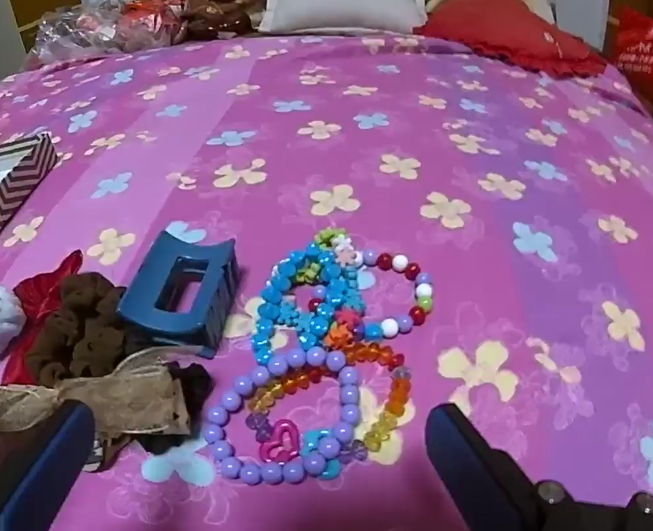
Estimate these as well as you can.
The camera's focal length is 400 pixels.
**Question:** How much farther off is point (166, 176) than point (64, 417) in cm? Round it.
**Answer:** 24 centimeters

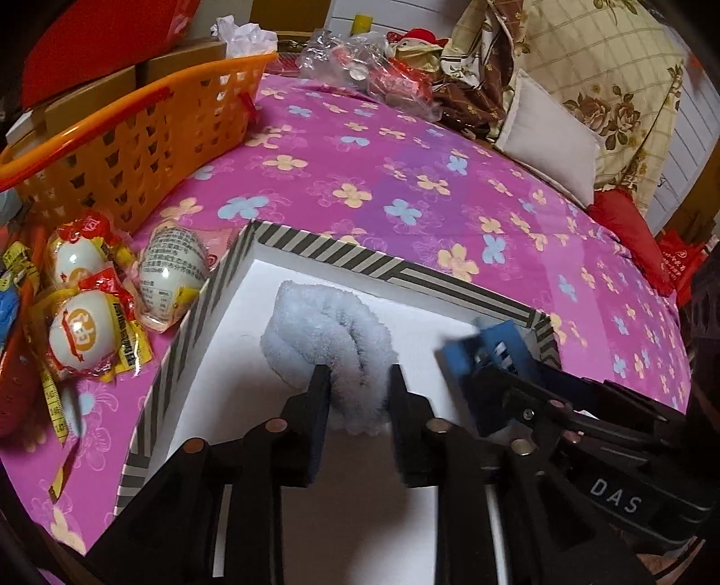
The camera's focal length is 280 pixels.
**Question:** How much farther off is point (533, 257) than point (473, 294) in cm? Round it.
**Answer:** 11 centimeters

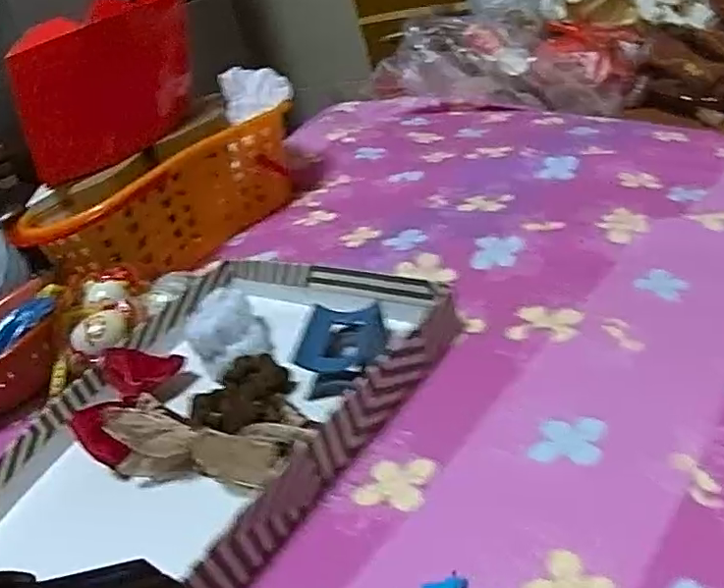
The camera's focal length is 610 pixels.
**Question:** How much farther off is point (49, 425) than point (299, 485) in cm? Round it.
**Answer:** 11 centimeters

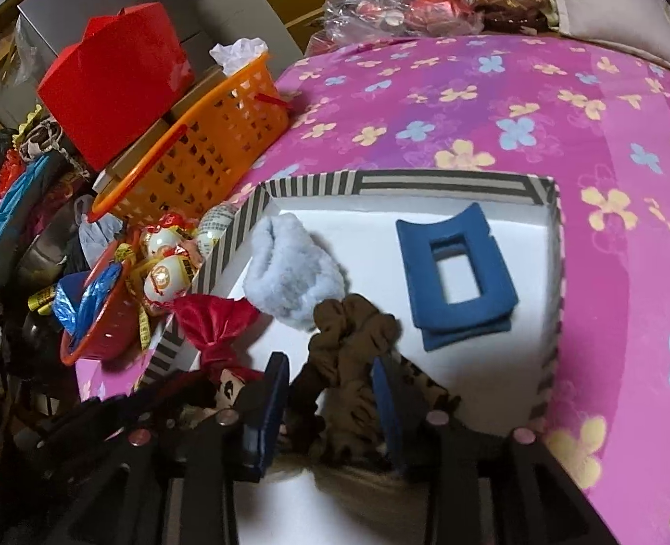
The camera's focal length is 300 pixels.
**Question:** How much farther off is point (195, 416) than point (269, 438) in cm? Round it.
**Answer:** 5 centimeters

